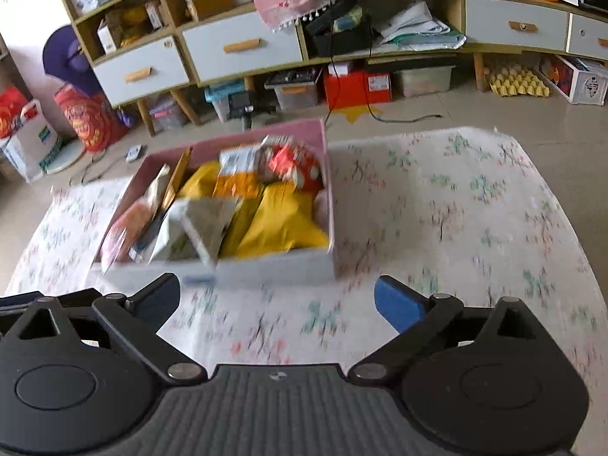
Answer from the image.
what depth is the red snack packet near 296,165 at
roughly 28.4 centimeters
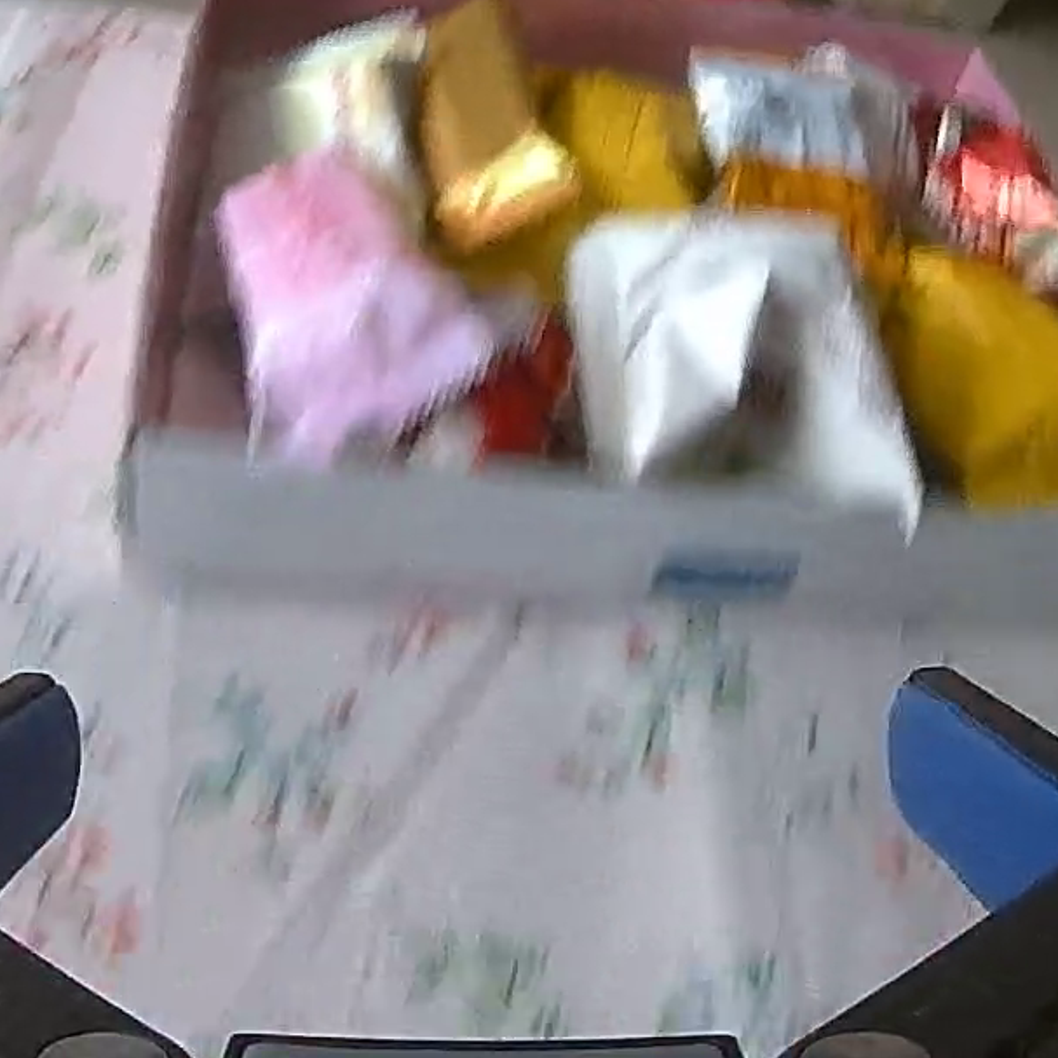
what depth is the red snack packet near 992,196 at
roughly 31.9 centimeters
